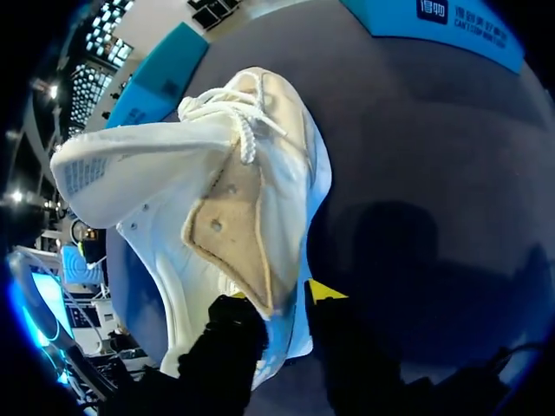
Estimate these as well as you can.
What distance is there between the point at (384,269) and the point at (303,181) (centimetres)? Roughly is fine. 9 centimetres
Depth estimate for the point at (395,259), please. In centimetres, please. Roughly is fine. 13 centimetres
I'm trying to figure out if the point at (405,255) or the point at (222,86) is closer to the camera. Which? the point at (405,255)
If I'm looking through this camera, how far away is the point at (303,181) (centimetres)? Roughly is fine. 11 centimetres
